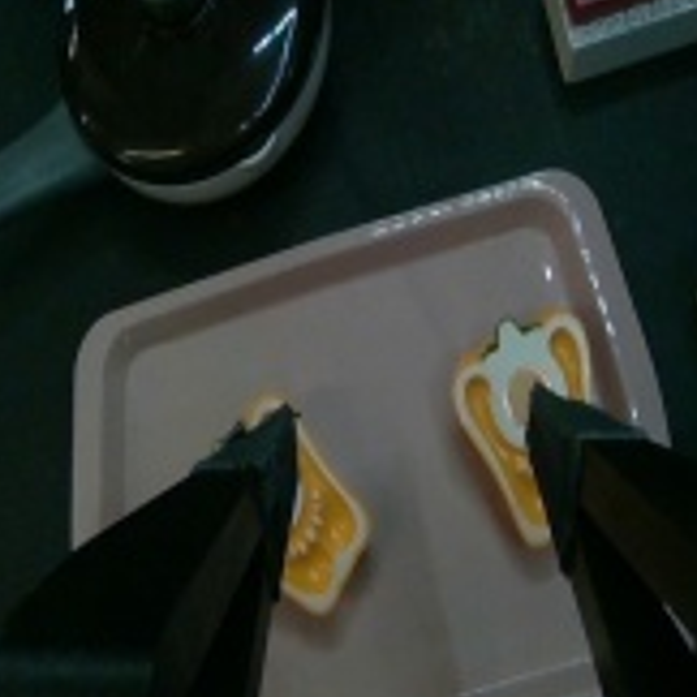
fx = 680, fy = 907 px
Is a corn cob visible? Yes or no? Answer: no
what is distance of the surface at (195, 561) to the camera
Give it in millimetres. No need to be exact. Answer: approx. 88 mm
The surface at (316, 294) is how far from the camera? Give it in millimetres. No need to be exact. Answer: approx. 278 mm
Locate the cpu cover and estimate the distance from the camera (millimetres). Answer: no cpu cover in view
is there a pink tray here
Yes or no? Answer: yes
